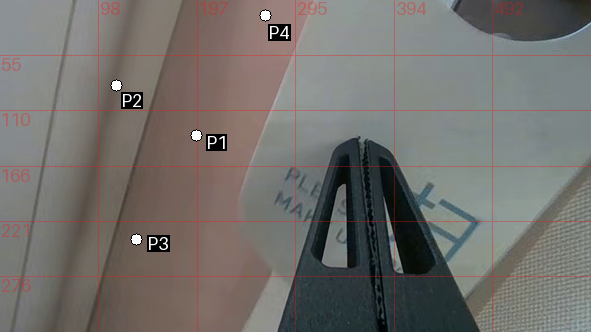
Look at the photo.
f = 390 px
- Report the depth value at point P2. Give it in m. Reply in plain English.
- Point P2 sits about 0.454m away.
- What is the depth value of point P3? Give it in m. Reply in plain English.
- Depth: 0.543m.
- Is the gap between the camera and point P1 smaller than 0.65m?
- Yes.
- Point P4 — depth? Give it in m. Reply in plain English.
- Looks like 0.336m.
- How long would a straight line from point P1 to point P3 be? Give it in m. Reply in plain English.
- The distance is about 0.211m.
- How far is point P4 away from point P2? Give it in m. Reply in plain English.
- Somewhere around 0.217m.
